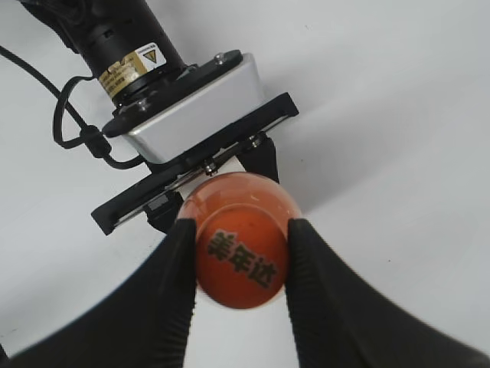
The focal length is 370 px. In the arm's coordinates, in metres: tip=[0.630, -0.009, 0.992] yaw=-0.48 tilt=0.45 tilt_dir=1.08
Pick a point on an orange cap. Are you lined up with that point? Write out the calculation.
Orange cap: at (241, 258)
Going straight down, the gripper lands at: (242, 250)
Offset right in the picture ~ -0.001 m
Offset up in the picture ~ 0.000 m
Picture right, in the arm's axes = (cos(yaw), sin(yaw)) = (cos(-0.48), sin(-0.48)) = (0.887, -0.462)
Picture up, in the arm's axes = (-sin(yaw), cos(yaw)) = (0.462, 0.887)
Move = offset right * picture right + offset up * picture up = -0.001 * (0.887, -0.462) + 0.000 * (0.462, 0.887) = (-0.001, 0.000) m
Target = tip + move = (0.630, -0.009) + (-0.001, 0.000) = (0.629, -0.009) m
Length of the move = sqrt((-0.001)**2 + 0.000**2) = 0.001 m
Lined up (within 0.02 m)? 0.001 < 0.02, so yes
